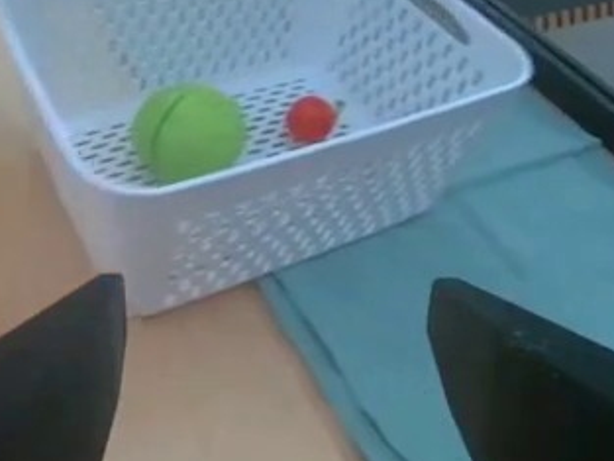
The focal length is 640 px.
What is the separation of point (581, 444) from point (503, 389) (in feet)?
0.050

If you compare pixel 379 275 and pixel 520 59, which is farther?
pixel 379 275

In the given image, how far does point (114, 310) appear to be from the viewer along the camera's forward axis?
0.099 metres

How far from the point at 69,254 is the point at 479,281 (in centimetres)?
18.6

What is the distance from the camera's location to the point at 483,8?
442mm

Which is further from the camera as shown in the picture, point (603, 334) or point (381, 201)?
point (603, 334)

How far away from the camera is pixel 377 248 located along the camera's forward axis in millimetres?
304

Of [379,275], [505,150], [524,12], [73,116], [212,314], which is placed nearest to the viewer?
[212,314]

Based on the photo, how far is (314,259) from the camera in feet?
0.954

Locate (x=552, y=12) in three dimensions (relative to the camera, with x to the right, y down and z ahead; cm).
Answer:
(84.7, -76.5, 233.8)

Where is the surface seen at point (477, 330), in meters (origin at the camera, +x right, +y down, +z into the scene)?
(0.024, 0.014, 0.095)

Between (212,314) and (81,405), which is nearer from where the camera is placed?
(81,405)

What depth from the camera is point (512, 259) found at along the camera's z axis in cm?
31.8

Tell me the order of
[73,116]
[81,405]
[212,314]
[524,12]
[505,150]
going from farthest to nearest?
[524,12], [505,150], [73,116], [212,314], [81,405]

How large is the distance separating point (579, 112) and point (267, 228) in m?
0.244

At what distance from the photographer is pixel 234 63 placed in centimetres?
36.1

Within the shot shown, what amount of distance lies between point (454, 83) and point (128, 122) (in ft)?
0.538

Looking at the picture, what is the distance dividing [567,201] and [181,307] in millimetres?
213

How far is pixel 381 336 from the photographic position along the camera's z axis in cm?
27.2

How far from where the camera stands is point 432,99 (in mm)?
323

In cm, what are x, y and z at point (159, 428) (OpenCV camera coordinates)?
(-5.4, 7.2, 23.1)

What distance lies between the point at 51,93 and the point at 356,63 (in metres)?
0.167

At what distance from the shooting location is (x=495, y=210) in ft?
1.108
